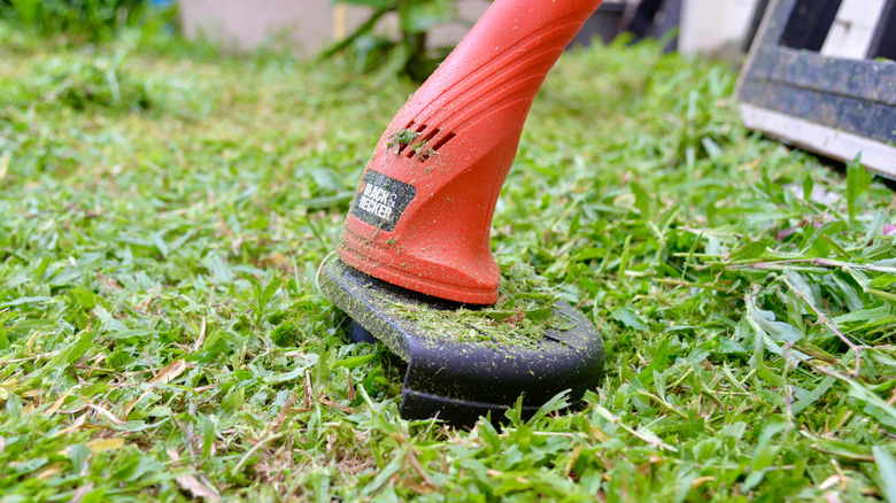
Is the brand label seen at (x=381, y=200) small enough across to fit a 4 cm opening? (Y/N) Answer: N.
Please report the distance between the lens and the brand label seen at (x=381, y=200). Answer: 68.1 cm.
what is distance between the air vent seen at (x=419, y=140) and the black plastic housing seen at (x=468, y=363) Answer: 17.1 cm.
